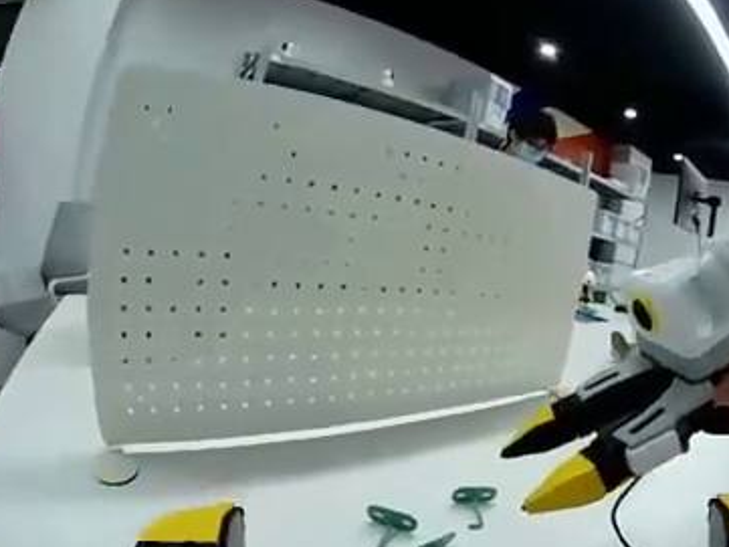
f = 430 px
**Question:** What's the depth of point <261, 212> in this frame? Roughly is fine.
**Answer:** About 41 cm

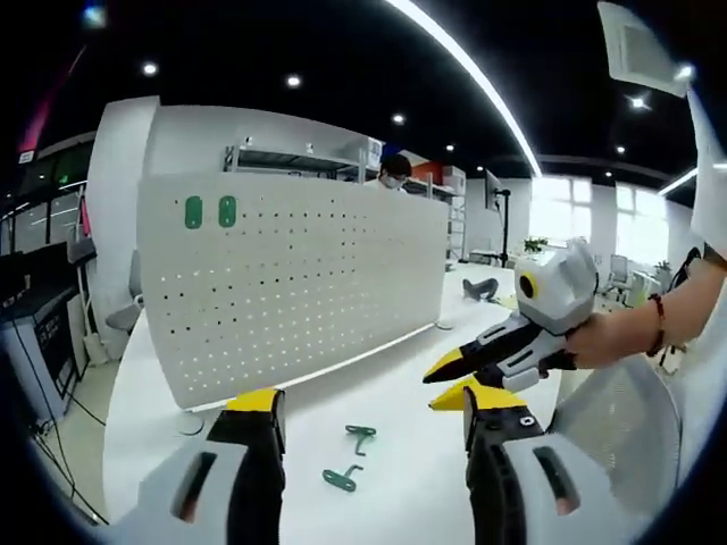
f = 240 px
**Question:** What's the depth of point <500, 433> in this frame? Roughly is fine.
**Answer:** About 6 cm

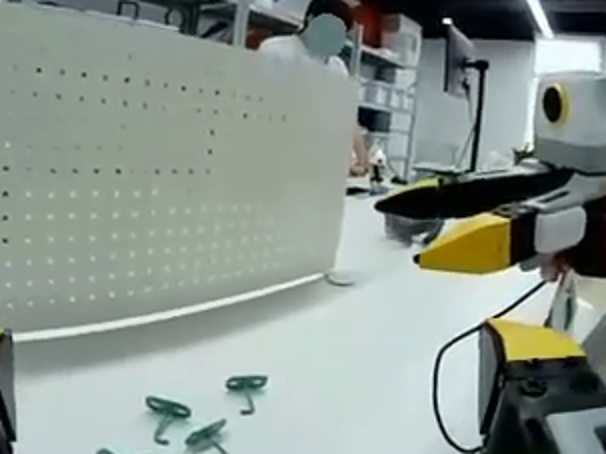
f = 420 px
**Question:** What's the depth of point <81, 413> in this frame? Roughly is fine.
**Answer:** About 33 cm

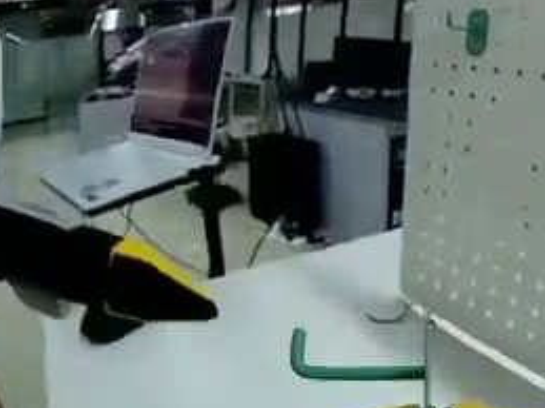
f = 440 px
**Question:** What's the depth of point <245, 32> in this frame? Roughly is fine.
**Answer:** About 610 cm

